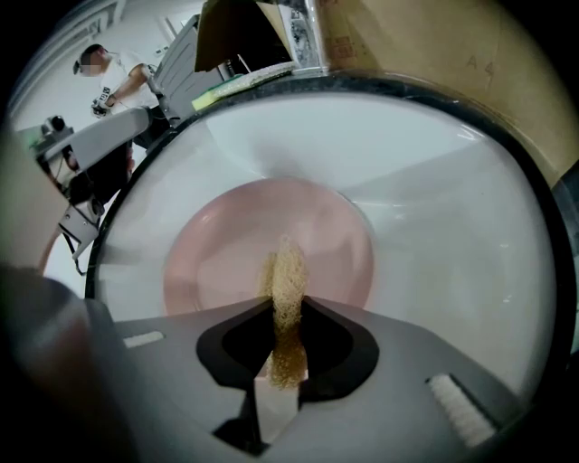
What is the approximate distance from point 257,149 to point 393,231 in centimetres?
23.3

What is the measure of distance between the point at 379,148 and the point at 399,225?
0.300 ft

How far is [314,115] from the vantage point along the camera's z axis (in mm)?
122

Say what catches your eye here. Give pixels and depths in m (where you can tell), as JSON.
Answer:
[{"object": "sponge", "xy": [288, 280], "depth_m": 0.100}, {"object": "plate", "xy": [218, 253]}]

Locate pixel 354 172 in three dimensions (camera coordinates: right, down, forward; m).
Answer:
(0.076, -0.070, 0.152)

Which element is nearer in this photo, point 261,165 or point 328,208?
point 328,208

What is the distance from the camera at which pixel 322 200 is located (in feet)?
0.62

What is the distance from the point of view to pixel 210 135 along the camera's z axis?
21.8 cm

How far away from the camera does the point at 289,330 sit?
0.296 feet

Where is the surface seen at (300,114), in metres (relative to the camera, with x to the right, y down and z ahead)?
(0.010, -0.131, 0.128)

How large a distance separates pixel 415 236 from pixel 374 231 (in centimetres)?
5.0

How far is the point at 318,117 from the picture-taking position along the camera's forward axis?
0.398ft

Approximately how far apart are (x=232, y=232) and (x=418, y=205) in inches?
10.00

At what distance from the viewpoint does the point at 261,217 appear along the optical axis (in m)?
0.21

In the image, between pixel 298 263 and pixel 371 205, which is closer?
pixel 298 263

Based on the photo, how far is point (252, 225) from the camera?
8.29 inches

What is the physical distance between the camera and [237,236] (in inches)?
8.12

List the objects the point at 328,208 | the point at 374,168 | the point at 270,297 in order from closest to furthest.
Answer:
the point at 270,297 < the point at 374,168 < the point at 328,208
